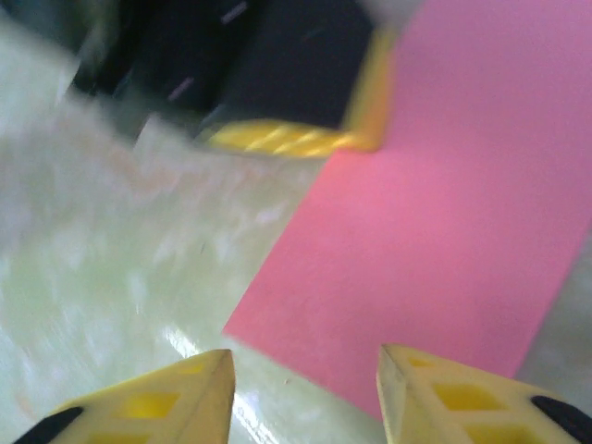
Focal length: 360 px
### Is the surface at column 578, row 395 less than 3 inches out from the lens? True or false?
false

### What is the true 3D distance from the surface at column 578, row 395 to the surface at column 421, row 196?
roughly 3.5 inches

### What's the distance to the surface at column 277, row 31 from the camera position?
roughly 3.5 inches

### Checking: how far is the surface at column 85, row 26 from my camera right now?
roughly 2.9 inches

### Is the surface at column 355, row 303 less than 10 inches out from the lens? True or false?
true

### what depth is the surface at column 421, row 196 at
roughly 6.1 inches

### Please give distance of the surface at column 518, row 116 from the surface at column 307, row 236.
roughly 4.2 inches

